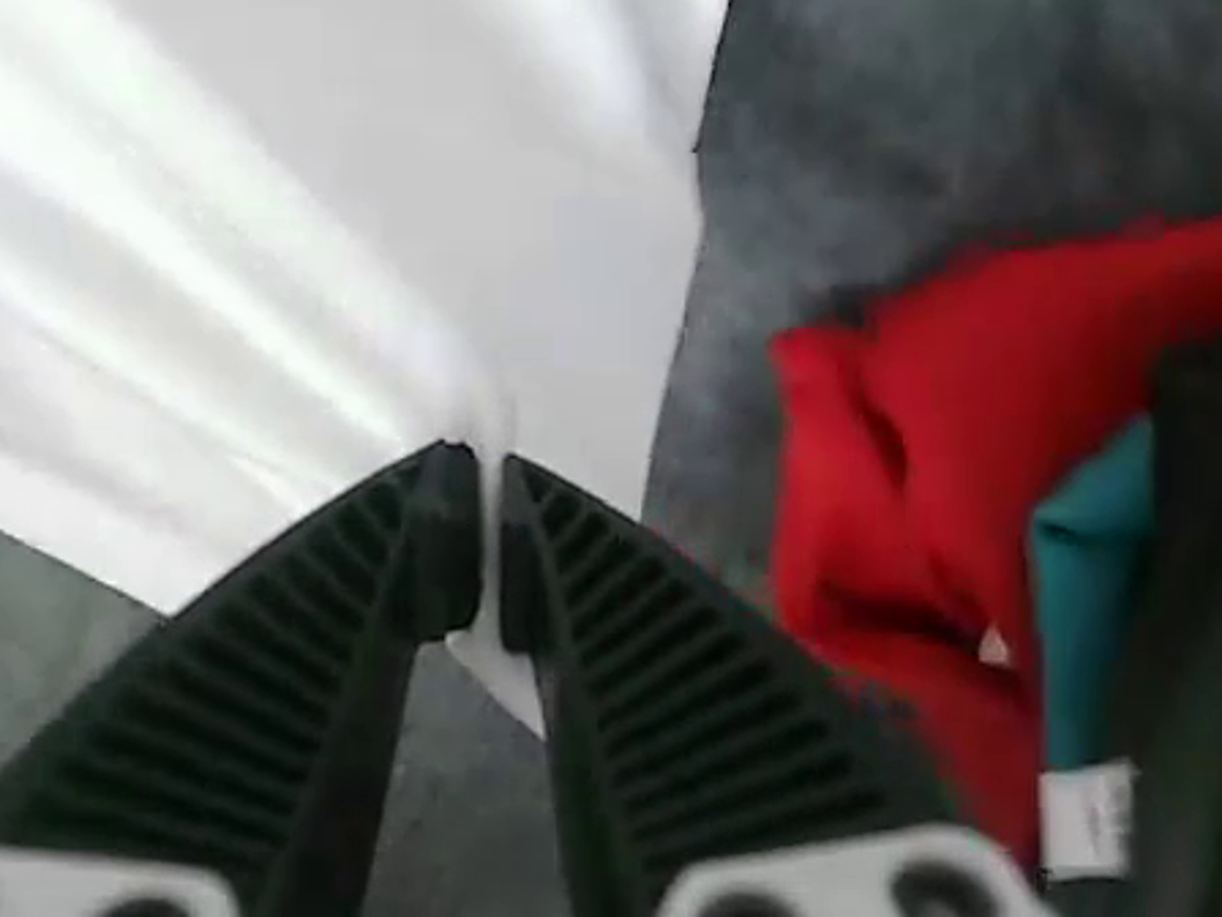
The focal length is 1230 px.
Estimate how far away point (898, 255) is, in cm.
23.7
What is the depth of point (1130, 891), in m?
0.169
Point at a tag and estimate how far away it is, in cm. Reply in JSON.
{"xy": [1084, 803], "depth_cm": 16.9}
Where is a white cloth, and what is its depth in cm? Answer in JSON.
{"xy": [28, 39], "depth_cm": 18.8}
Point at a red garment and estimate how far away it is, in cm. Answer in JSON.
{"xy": [939, 418], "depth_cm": 20.0}
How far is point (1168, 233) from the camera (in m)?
0.218
